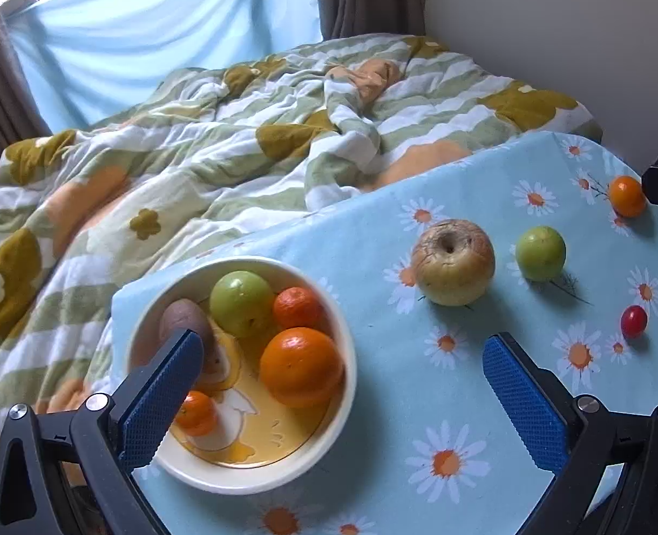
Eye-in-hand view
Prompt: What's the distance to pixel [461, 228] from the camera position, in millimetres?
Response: approximately 270 millimetres

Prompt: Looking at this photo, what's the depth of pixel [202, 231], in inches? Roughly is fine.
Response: approximately 25 inches

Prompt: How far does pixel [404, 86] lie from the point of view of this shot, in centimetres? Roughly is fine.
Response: approximately 88 centimetres

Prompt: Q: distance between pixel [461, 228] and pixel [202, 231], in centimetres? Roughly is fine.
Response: approximately 53 centimetres

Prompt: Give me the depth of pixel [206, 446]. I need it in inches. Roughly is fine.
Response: approximately 10 inches

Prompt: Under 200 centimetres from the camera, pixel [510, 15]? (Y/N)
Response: Y

